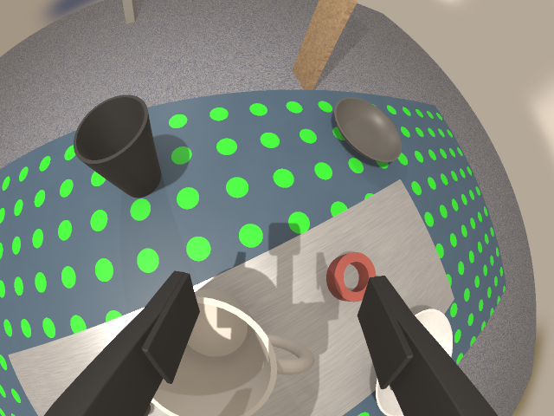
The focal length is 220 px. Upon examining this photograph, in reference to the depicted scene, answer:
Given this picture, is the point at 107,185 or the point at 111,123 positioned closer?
the point at 111,123

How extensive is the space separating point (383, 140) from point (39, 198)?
51.2 centimetres

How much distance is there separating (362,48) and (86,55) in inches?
113.62

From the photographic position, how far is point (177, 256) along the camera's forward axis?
19.2 cm

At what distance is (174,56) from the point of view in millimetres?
1219

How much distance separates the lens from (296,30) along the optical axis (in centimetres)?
170.1

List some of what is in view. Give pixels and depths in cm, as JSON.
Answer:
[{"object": "bowl", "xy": [368, 129], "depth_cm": 30.8}, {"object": "cup", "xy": [112, 137], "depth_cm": 16.0}, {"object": "mug", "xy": [228, 362], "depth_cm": 14.7}]

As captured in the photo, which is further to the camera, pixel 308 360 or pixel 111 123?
pixel 111 123

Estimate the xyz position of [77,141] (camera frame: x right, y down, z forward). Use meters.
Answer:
(-0.158, -0.052, 0.114)

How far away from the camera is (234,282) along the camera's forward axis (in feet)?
0.644

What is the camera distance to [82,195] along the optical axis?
0.182 m

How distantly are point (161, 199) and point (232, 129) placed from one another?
12.0cm

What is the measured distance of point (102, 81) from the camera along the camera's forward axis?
1019 mm

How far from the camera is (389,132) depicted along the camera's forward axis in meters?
0.306

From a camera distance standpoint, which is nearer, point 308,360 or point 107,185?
point 308,360

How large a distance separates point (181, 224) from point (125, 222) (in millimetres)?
64

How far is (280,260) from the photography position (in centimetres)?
21.4

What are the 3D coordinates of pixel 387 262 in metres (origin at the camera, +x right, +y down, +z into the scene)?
(0.138, 0.068, 0.242)
